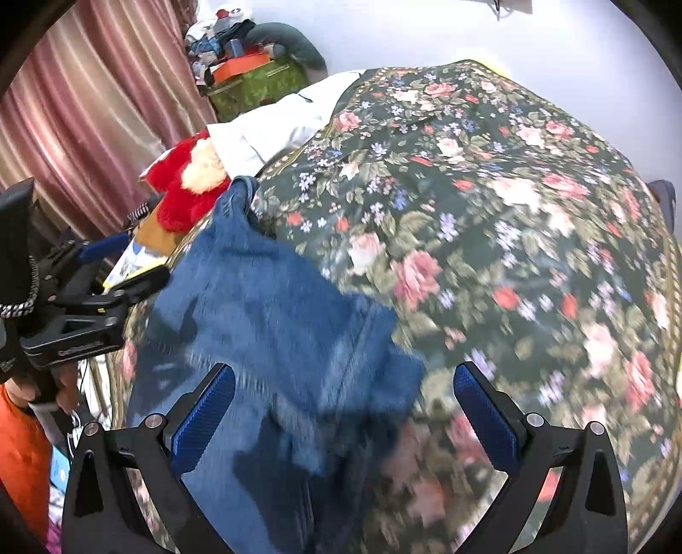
Input: How far away does the spot at x=195, y=243 sit from the point where this was shot?
[1] 9.5 in
[2] 4.4 in
[3] 20.5 in
Output: [1]
Input: how far between the spot at x=195, y=243 and the spot at x=481, y=192
[1] 11.8 in
[2] 18.6 in
[3] 7.5 in
[4] 4.8 in
Output: [1]
Input: Find the distance between the spot at x=245, y=463 and the camera.
[1] 5.1 in
[2] 1.9 in
[3] 3.1 in
Output: [1]
Input: Is the spot at x=327, y=226 in excess of 5.9 in from the lens?
[1] Yes
[2] No
Output: [1]
Input: Determine whether the spot at x=543, y=270 or the spot at x=274, y=217 is closer to the camera.
[1] the spot at x=543, y=270
[2] the spot at x=274, y=217
Output: [1]
